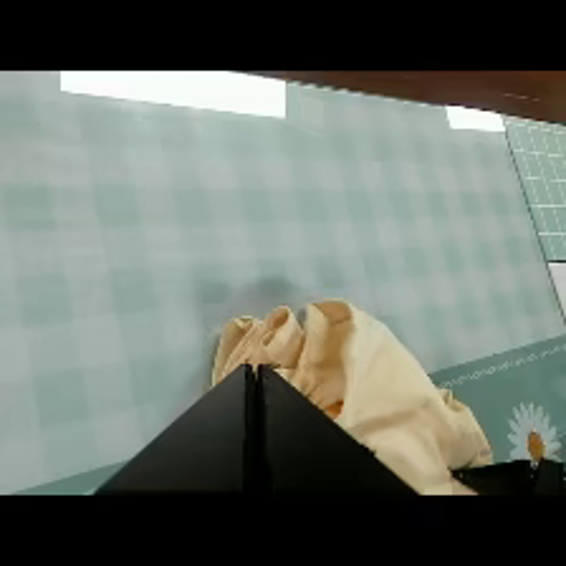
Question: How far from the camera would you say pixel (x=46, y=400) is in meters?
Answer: 0.456

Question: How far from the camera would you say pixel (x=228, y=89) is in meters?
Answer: 0.654

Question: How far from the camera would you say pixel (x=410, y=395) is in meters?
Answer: 0.602

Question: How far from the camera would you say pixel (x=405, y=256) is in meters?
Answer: 0.751

